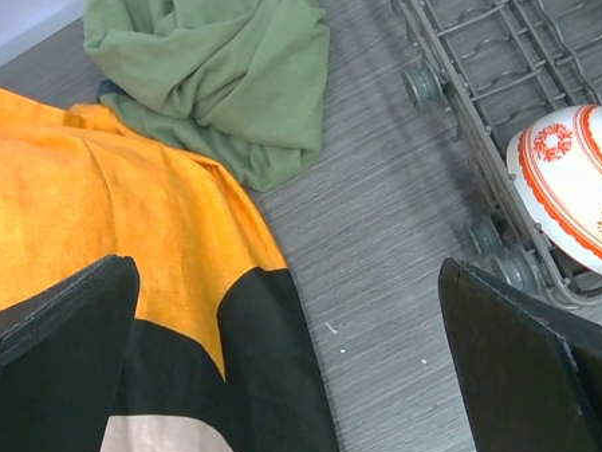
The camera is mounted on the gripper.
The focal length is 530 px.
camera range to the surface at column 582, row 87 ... 363 mm.
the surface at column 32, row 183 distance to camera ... 290 mm.
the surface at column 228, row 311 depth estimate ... 350 mm.
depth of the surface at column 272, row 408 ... 342 mm.
